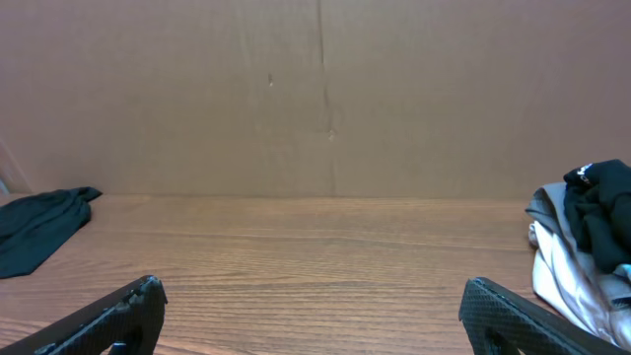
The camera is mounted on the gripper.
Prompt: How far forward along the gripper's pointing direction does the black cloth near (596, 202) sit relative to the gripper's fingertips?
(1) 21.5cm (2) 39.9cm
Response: (1)

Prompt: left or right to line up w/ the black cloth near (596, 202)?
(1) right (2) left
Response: (1)

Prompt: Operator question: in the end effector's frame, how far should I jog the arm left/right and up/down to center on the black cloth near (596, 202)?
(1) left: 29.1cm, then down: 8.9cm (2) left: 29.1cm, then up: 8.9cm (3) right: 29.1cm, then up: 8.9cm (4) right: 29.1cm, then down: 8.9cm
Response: (4)

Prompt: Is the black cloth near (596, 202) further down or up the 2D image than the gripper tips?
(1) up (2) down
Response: (1)

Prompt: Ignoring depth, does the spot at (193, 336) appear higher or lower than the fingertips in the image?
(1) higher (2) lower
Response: (2)

